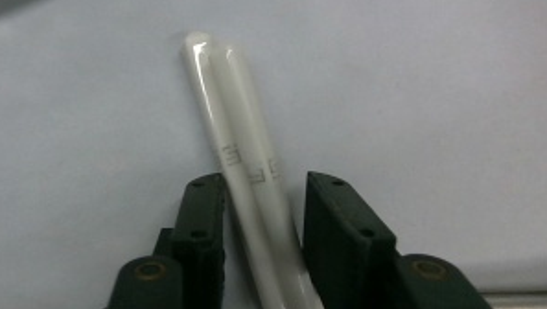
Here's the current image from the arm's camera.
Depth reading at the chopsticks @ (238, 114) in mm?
109
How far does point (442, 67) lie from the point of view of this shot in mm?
127
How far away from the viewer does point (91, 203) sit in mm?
100
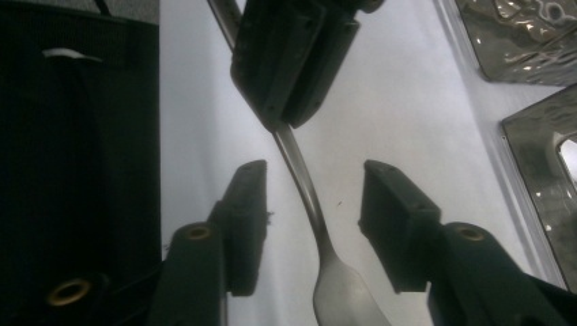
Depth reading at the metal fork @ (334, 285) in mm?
88
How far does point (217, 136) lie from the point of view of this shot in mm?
171
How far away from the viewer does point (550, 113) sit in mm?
208
